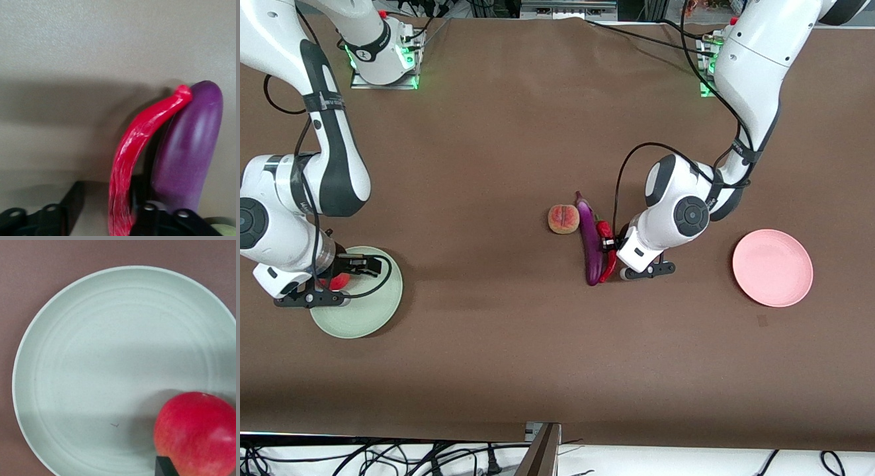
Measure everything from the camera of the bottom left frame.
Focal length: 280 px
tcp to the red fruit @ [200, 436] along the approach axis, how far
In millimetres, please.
56 millimetres
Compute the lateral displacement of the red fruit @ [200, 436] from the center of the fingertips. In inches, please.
right: 4 inches
